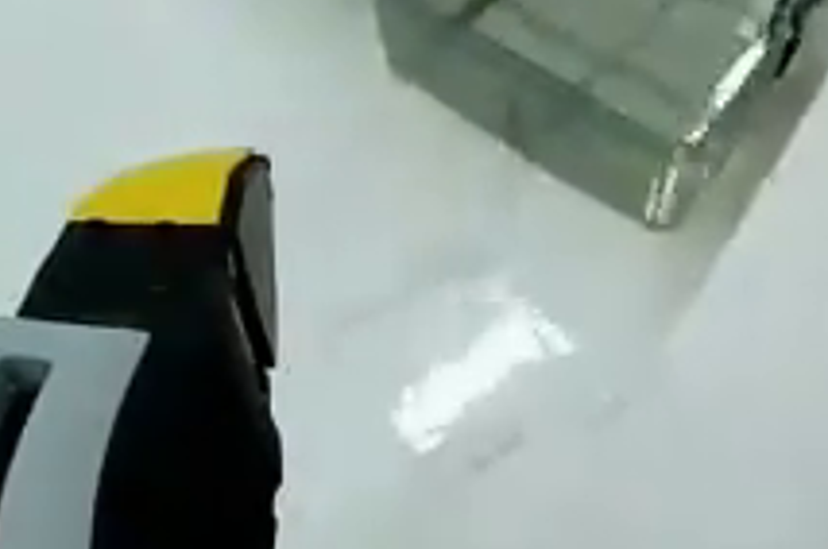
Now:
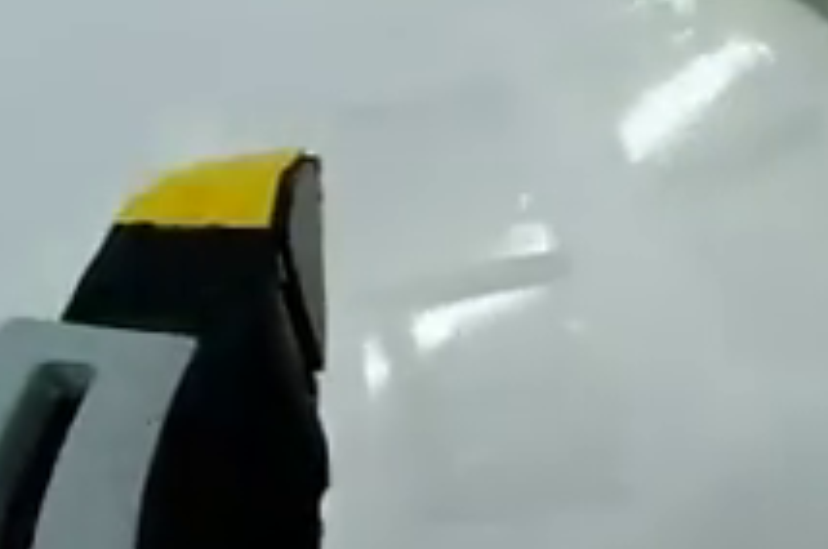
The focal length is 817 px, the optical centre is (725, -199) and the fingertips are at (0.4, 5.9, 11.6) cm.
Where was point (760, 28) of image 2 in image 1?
[430, 162]
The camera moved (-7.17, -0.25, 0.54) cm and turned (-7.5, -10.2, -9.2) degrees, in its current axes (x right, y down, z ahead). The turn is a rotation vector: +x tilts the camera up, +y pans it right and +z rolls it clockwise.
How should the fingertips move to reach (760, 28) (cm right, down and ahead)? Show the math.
Match in image 1: (430, 162)
Lens distortion: too large to triangulate
Depth: about 23.5 cm
Right of the camera: about 1.0 cm
Down from the camera: about 6.7 cm
Offset = (right, down, depth) - fingertips = (1.0, 6.7, 23.5) - (0.4, 5.9, 11.6) = (0.6, 0.8, 11.9) cm
Between the fingers? no
